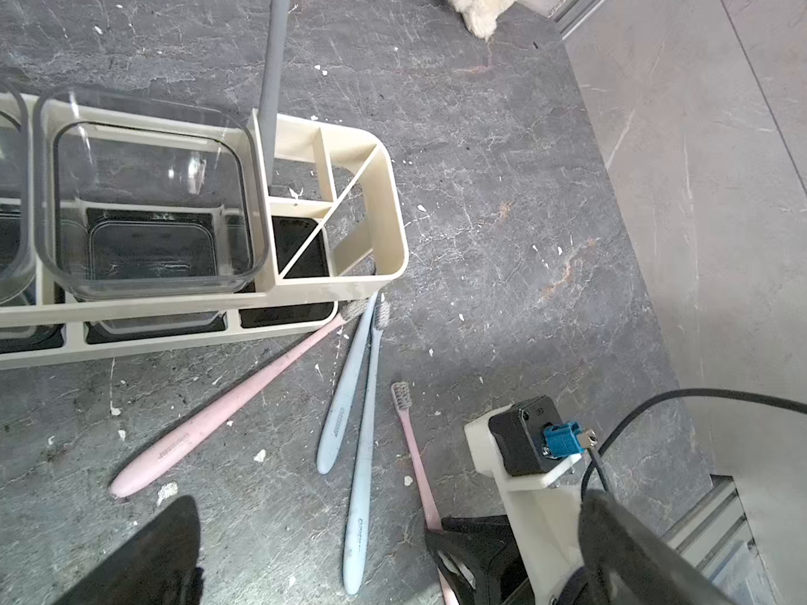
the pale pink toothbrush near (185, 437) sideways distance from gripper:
left 11.7cm
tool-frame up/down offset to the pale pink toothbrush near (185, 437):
down 7.7cm
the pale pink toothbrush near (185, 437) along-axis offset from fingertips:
10.3cm
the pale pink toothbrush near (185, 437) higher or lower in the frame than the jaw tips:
higher
